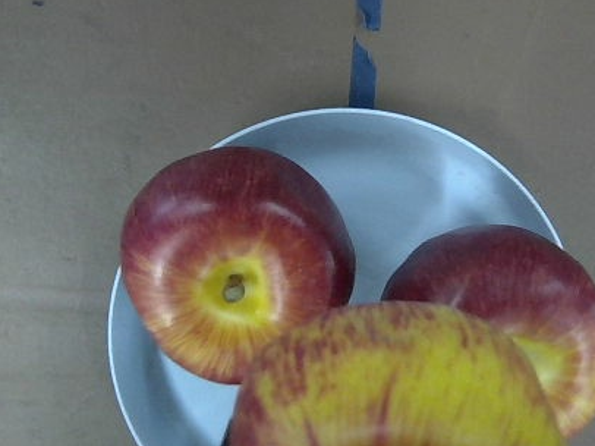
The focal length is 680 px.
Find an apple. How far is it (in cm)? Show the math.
Position in the image: (235, 244)
Edges: (142, 318), (321, 186)
Size in pixels = √((321 - 142)² + (318 - 186)²) = 222 px
Real size ≈ 6.9 cm
Distance = focal length · real size / size in pixels = 680 · 6.9 / 222 = 21.1 cm
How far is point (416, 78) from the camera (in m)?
0.26
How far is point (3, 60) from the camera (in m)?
0.26
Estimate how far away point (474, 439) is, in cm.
10.7
